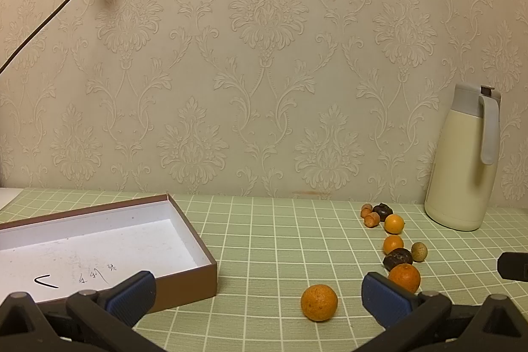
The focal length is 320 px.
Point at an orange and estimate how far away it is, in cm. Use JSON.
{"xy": [319, 302], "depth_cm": 30.6}
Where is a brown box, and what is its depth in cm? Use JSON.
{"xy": [81, 251], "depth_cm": 40.2}
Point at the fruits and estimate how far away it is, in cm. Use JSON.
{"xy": [398, 243], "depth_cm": 42.9}
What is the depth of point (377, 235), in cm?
49.9
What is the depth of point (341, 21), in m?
0.505
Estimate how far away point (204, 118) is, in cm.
57.3
